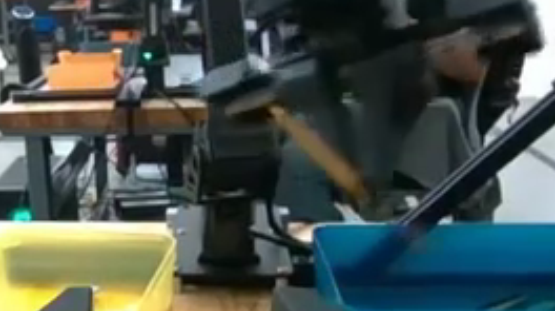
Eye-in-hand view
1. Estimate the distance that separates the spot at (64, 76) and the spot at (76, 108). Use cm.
~32.9 cm.
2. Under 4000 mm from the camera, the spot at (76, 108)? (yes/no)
Yes.
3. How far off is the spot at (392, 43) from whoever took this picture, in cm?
~38.6 cm.
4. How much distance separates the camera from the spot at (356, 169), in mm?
~385 mm.
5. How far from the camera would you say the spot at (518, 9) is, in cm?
~37.3 cm.
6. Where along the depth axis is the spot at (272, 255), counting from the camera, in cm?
~73.3 cm.
